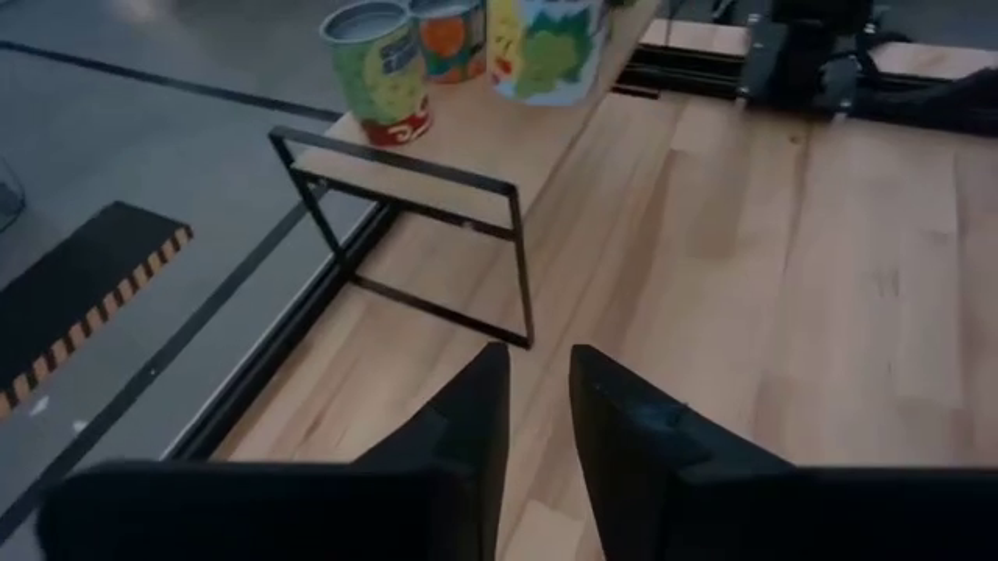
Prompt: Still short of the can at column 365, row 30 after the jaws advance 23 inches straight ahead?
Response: No.

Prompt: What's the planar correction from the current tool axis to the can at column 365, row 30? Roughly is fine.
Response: Left: 11 centimeters, up: 10 centimeters.

